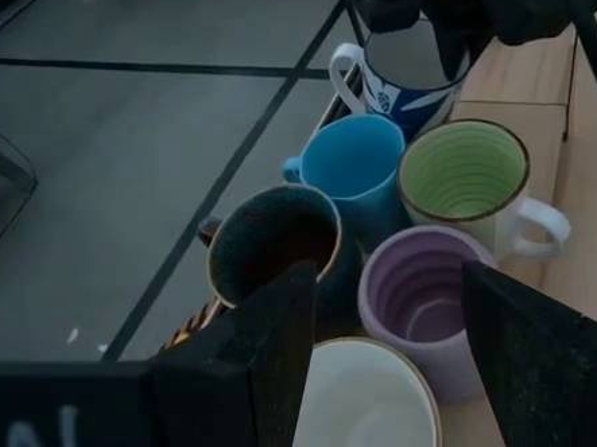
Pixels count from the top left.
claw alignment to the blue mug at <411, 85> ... right by 3.1 cm and up by 3.0 cm
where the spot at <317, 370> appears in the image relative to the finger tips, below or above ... below
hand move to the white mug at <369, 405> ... left by 0.3 cm, down by 12.0 cm and forward by 8.3 cm
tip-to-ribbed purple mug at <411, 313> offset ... right by 3.0 cm, down by 12.4 cm and forward by 17.6 cm
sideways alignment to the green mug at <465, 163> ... right by 7.0 cm
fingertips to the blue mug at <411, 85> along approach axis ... 24.8 cm
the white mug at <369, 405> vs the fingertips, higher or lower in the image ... lower
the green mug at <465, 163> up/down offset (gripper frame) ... down by 2.3 cm
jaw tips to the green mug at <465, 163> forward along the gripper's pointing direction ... 21.9 cm
